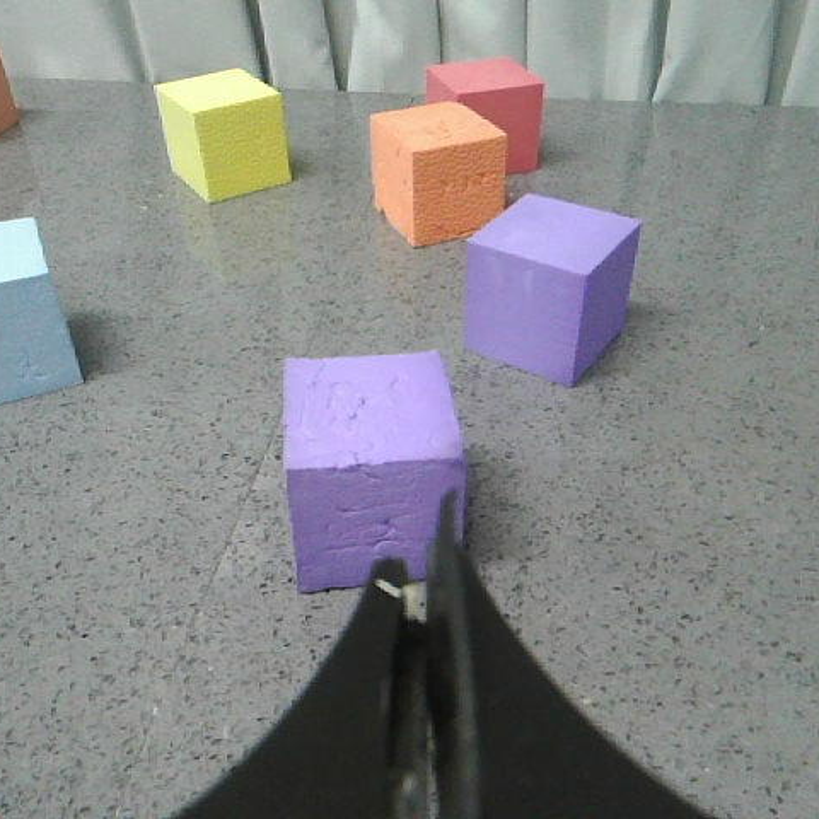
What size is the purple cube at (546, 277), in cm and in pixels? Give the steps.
Physical size ~ 8.2 cm
Opposite edges: (524, 369), (566, 202)
Apparent size = sqrt((566 - 524)**2 + (369 - 202)**2) = 172 px
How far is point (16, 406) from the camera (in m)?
0.383
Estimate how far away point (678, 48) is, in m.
0.664
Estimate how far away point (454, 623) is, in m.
0.092
